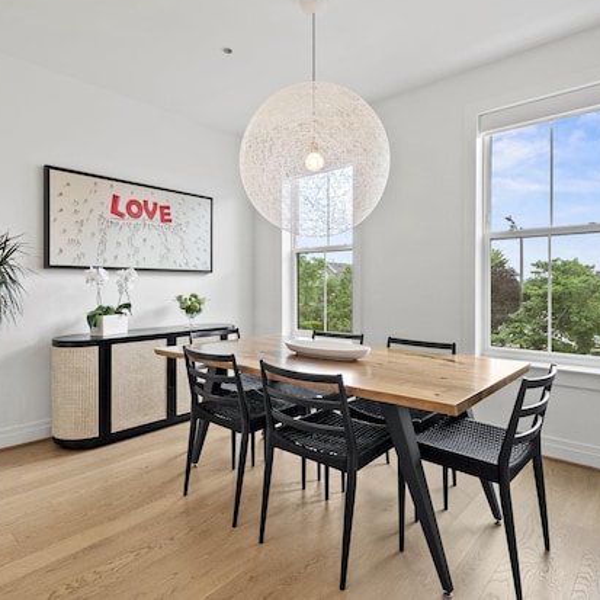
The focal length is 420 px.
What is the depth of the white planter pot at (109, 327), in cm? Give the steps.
Endpoints: (91, 328), (128, 325)
Real size ≈ 28.3 cm
Size in pixels = √((128 - 91)² + (328 - 325)²) = 37 px
Depth = focal length · real size / size in pixels = 420 · 28.3 / 37 = 321.2 cm
